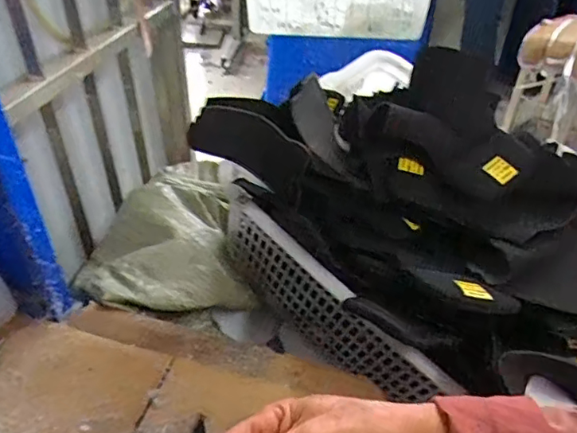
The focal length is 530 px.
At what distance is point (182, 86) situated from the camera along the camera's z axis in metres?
1.032

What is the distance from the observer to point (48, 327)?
22.93 inches

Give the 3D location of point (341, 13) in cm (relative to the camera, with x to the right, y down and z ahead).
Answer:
(20.7, -79.0, 206.1)

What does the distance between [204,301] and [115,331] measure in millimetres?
116

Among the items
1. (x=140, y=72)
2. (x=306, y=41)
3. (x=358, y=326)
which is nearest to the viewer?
(x=358, y=326)

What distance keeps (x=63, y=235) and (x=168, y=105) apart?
340 mm

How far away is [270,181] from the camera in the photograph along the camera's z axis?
647 mm

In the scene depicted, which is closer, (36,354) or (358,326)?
(36,354)

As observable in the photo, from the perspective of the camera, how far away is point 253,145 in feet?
2.030

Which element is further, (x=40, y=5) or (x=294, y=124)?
(x=40, y=5)

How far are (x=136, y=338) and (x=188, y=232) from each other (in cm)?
17.5

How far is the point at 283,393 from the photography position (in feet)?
1.749

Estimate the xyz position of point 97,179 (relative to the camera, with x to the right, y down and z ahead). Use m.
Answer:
(-0.321, -0.062, 0.874)

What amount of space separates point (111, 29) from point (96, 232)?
0.339 m

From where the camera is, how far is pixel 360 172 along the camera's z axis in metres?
0.628

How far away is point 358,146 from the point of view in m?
0.654

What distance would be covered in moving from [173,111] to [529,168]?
0.686 meters

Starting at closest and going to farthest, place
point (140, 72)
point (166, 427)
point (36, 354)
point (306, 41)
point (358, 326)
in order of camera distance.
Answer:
point (166, 427)
point (36, 354)
point (358, 326)
point (140, 72)
point (306, 41)

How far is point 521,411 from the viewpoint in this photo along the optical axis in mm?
336

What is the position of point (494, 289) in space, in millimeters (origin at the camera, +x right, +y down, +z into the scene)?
(200, 71, 519)

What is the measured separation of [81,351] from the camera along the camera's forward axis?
0.564 metres

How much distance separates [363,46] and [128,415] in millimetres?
2005

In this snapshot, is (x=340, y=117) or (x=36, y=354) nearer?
(x=36, y=354)
